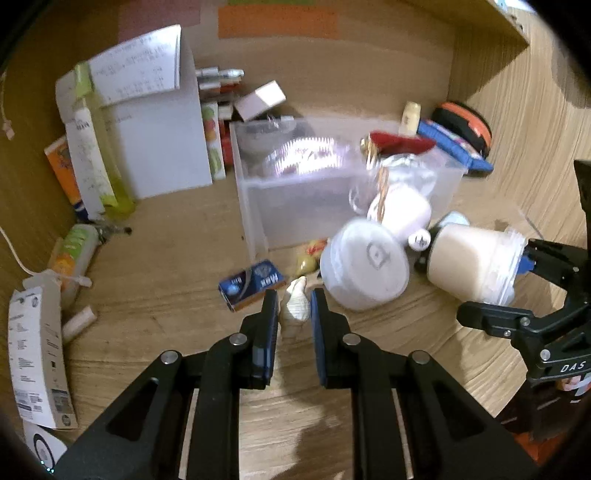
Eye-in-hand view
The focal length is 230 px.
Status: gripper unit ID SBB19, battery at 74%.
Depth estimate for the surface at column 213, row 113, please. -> 9.7 inches
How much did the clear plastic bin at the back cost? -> I can't tell what the clear plastic bin cost from a photo.
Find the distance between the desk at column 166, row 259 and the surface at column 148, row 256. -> 1.0 inches
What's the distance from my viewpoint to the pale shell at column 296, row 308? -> 4.8 inches
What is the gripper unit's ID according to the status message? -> The gripper unit's ID is SBB19.
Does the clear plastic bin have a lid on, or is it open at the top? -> Open at the top
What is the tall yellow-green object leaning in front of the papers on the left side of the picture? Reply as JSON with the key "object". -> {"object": "bottle"}
